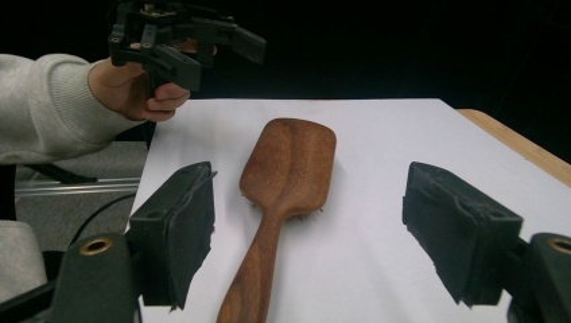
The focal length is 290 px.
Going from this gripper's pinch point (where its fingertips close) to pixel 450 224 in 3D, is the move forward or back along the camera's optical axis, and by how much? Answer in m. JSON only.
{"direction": "back", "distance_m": 0.036}

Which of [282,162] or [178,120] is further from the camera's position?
[178,120]

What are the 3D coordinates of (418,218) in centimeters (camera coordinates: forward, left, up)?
(9.3, -4.2, -1.8)

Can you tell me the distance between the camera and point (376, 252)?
0.254m

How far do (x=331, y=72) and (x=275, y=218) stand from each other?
3.086ft

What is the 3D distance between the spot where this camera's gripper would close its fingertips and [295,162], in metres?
0.165

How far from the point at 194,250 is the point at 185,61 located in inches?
7.16

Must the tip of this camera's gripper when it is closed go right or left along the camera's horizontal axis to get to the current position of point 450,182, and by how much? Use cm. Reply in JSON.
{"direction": "right", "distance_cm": 3.8}

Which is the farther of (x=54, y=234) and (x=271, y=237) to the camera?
(x=54, y=234)

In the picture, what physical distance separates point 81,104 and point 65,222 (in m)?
1.031

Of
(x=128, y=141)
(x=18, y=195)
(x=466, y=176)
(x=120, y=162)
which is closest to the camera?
(x=466, y=176)

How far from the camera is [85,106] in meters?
0.293

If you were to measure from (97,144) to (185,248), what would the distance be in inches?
12.55

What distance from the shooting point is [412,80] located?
3.792 feet

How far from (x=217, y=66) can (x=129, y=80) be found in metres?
0.753

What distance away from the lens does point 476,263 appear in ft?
0.226

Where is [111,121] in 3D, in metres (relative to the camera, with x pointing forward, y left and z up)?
(0.311, 0.186, 0.042)

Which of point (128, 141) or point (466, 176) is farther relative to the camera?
point (128, 141)

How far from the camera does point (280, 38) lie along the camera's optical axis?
98.1 centimetres

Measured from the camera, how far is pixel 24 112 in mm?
292

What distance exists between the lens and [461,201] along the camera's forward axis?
73 mm

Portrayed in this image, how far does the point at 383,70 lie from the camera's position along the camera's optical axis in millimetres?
1110

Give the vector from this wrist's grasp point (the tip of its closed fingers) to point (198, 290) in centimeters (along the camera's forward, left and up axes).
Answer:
(10.1, 7.2, -8.8)

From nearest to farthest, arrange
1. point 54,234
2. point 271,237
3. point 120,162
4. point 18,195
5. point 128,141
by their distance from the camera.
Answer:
point 271,237
point 54,234
point 18,195
point 120,162
point 128,141

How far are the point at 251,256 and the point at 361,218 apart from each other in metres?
0.125

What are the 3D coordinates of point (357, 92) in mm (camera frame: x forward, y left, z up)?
(1145, -284, 270)

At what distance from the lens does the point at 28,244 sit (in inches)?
10.97
